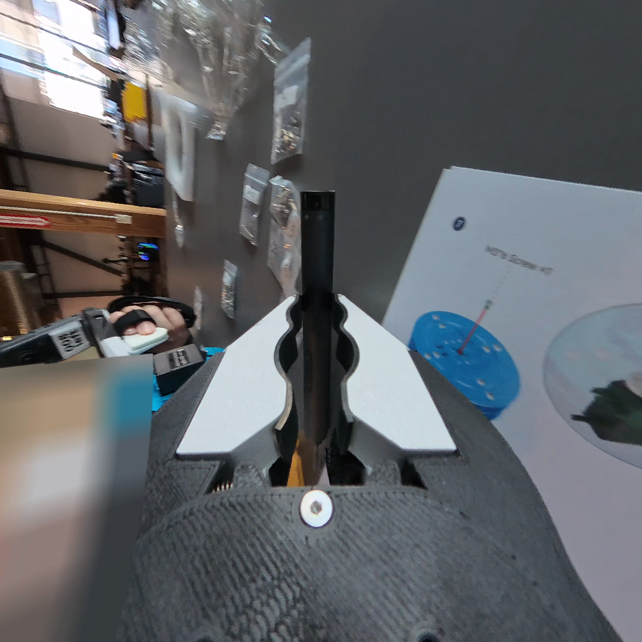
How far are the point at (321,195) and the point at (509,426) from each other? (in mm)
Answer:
roughly 116 mm
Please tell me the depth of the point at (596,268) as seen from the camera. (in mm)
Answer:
roughly 73 mm
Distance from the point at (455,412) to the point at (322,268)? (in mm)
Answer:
roughly 86 mm
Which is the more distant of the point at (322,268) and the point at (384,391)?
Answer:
the point at (322,268)
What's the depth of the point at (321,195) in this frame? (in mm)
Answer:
roughly 120 mm
